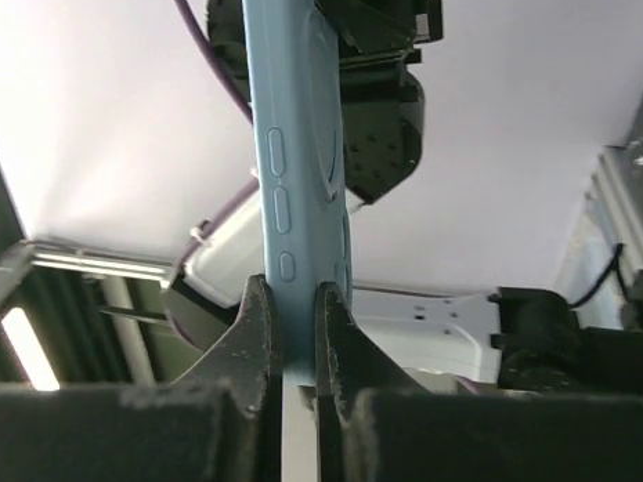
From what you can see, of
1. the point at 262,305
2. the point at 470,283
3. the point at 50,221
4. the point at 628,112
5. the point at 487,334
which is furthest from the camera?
the point at 50,221

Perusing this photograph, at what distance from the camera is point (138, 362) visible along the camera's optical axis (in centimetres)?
391.7

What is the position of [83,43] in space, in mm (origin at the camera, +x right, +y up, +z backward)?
(-327, 271, -721)

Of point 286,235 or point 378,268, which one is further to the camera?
point 378,268

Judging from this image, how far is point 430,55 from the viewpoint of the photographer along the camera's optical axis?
64.5cm

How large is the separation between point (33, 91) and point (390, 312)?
2.122ft

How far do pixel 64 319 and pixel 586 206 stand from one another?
10.303ft

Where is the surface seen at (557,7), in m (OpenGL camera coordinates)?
(0.258, 0.255, -0.581)

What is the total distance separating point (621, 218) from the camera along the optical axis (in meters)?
0.602

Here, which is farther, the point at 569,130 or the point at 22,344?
the point at 22,344

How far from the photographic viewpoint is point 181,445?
1.56 inches

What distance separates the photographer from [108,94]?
0.768m

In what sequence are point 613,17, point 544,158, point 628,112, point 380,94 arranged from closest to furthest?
1. point 380,94
2. point 613,17
3. point 628,112
4. point 544,158

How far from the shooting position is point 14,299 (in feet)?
8.905

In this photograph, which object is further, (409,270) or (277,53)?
(409,270)

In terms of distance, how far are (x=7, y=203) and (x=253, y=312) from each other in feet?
9.472

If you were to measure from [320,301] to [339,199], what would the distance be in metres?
0.058

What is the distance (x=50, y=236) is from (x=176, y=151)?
36.7cm

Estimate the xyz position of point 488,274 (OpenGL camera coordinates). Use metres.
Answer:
(0.261, -0.051, -0.854)

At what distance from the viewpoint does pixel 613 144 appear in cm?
66.9

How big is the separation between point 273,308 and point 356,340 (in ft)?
0.098

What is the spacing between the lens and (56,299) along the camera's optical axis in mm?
3084

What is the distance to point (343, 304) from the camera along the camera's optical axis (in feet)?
0.397
